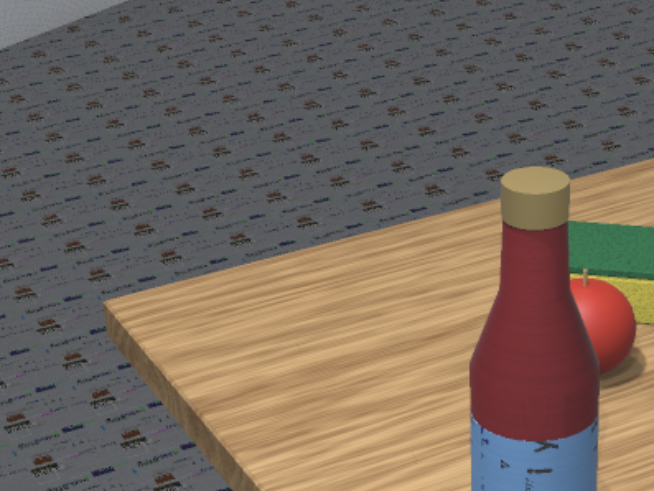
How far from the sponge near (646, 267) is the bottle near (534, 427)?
approximately 13.6 in
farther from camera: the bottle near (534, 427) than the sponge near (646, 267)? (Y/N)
N
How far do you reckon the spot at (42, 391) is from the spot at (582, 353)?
approximately 89.1 in
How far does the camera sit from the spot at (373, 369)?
approximately 41.3 in
